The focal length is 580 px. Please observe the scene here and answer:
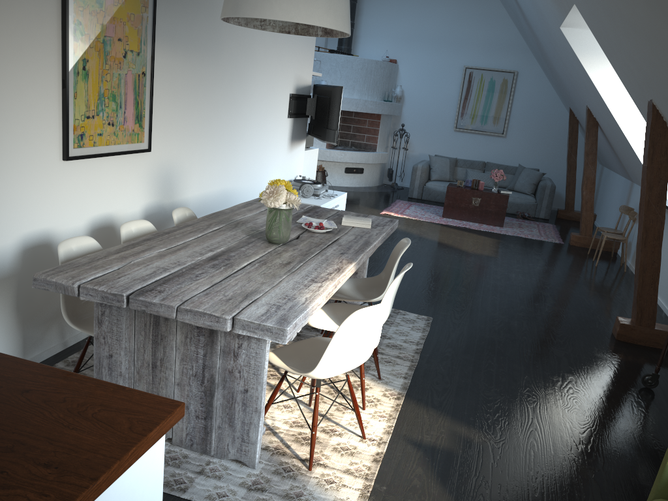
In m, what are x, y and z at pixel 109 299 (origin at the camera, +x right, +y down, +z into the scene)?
(-0.91, 0.20, 2.34)

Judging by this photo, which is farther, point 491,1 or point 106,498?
point 491,1

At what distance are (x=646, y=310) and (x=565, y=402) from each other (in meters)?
1.53

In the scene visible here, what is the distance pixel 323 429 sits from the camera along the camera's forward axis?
9.60ft

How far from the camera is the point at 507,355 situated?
4.11 meters

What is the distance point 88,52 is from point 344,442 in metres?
2.49

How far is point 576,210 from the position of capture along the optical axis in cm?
1081

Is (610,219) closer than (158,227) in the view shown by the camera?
No

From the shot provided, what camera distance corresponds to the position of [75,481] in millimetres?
1054

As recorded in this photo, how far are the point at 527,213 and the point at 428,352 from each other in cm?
633

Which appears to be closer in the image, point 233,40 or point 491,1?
point 233,40

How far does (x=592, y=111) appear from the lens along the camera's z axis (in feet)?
24.6

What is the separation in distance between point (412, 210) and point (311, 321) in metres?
6.20

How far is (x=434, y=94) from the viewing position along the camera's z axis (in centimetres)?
1105

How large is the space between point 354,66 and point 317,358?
8.36 m

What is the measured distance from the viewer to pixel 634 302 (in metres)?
4.62

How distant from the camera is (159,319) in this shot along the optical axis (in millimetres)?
2532

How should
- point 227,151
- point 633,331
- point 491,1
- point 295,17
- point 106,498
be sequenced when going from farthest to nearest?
1. point 491,1
2. point 227,151
3. point 633,331
4. point 295,17
5. point 106,498

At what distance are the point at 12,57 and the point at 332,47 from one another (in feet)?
30.6

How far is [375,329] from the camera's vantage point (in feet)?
8.63

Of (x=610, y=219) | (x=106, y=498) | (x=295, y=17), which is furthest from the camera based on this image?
(x=610, y=219)

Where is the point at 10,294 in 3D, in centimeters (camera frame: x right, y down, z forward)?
(-167, 23, 298)

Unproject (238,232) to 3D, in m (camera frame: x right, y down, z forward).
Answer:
(-0.57, -0.11, 3.46)
